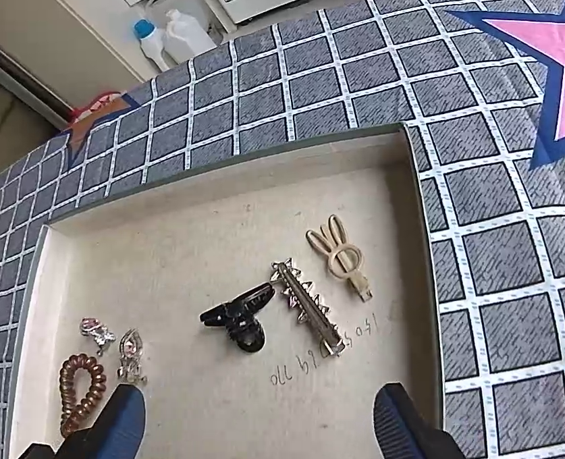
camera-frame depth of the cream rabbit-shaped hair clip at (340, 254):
22.4 centimeters
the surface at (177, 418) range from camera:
22.0 centimeters
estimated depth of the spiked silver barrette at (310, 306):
21.1 centimeters
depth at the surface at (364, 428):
18.0 centimeters
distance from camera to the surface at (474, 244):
20.3 centimeters
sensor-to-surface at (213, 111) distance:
33.2 centimeters
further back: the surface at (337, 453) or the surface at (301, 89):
the surface at (301, 89)
